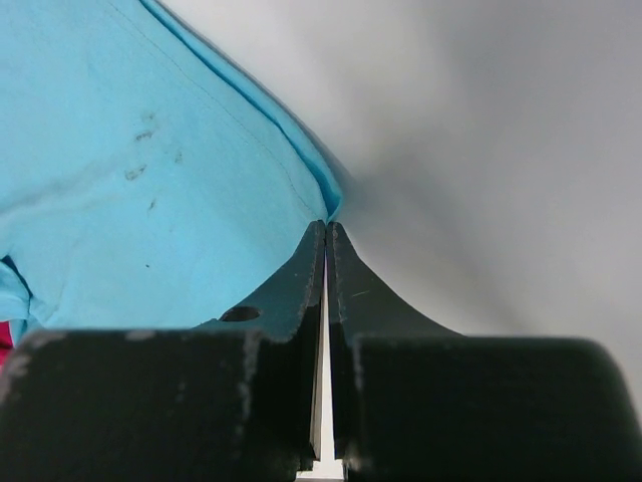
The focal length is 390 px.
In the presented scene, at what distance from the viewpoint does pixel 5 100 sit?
0.228 metres

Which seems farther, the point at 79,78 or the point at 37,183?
the point at 37,183

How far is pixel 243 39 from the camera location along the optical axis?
5.74 inches

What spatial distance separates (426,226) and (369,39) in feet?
0.203

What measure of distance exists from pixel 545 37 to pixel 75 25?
201mm

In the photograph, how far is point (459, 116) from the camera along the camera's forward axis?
0.114 metres

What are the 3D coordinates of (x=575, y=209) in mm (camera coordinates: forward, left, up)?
(107, -68, 10)

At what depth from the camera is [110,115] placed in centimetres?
19.8

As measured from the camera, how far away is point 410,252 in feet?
0.453

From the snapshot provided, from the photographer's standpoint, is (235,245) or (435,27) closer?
(435,27)

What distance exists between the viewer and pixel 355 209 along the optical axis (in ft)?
0.475

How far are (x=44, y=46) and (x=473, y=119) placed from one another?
0.704 feet

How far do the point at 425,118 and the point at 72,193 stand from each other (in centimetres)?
22.2

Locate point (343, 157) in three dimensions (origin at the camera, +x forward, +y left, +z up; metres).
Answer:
(0.140, -0.006, 0.031)

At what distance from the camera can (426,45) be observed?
0.370ft

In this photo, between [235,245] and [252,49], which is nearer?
[252,49]

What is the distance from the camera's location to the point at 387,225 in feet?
0.458

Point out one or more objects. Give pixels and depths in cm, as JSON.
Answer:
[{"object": "turquoise t-shirt", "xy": [150, 151], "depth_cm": 19.5}]
